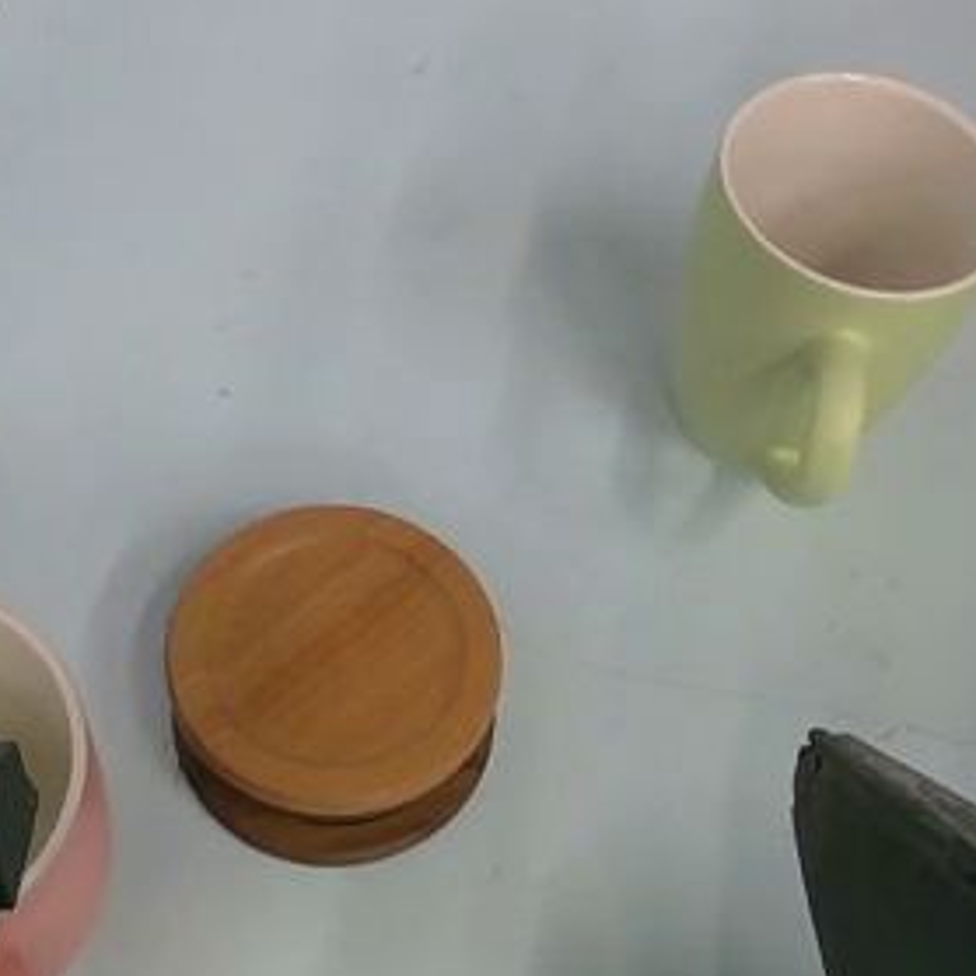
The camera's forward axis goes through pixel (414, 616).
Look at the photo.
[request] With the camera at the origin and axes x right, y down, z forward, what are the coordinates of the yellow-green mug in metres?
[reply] (0.133, -0.121, 0.407)
